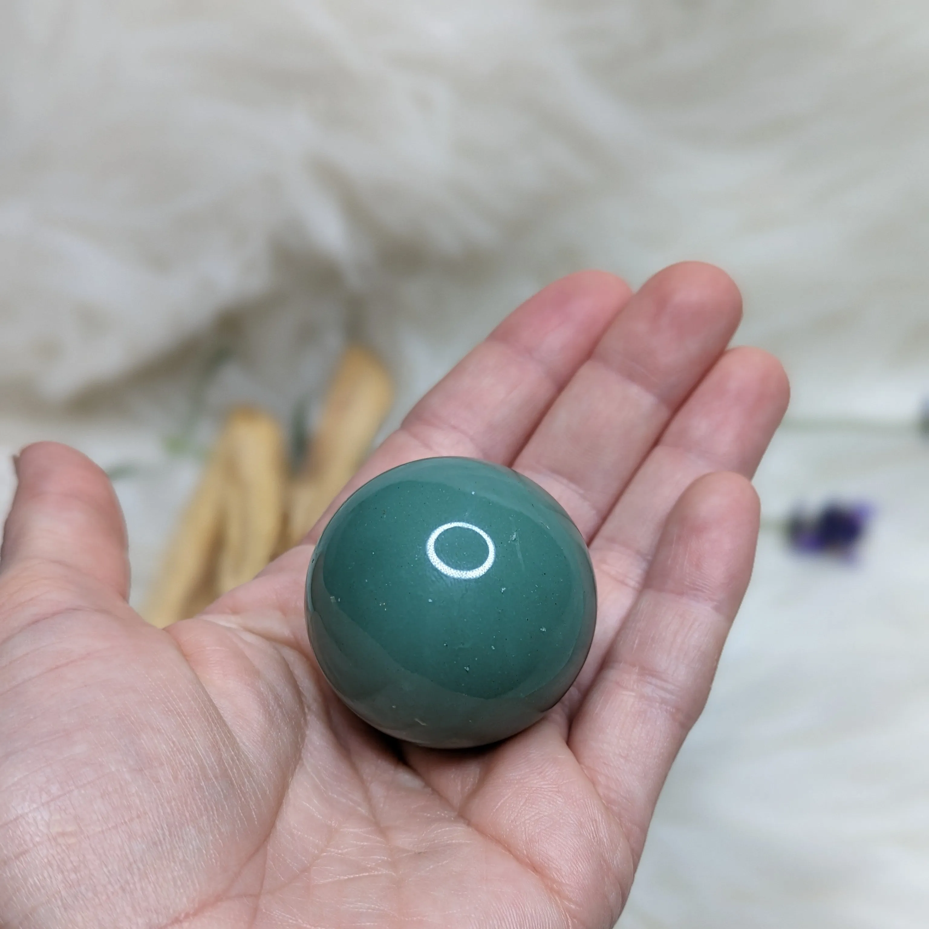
Work out how far the green aventurine sphere at [451, 603] is from the spot at pixel [443, 170]. Answer: ~14.2 cm
Quick one: the bundle of wooden sticks or the green aventurine sphere at [451, 603], which is farther out from the camera? Answer: The bundle of wooden sticks
What's the z-distance of the spot at pixel [203, 203] from the camera? Answer: ~35.4 cm
the camera and the purple dried flower at [829, 529] less than 50 cm apart? Yes or no? Answer: Yes
Answer this for the image: the spot at pixel [751, 733] closer to the camera than the spot at pixel [285, 786]? Yes or no? Answer: No
Guess how far the spot at pixel [443, 170] is from the lens. Answer: ~35.8 cm
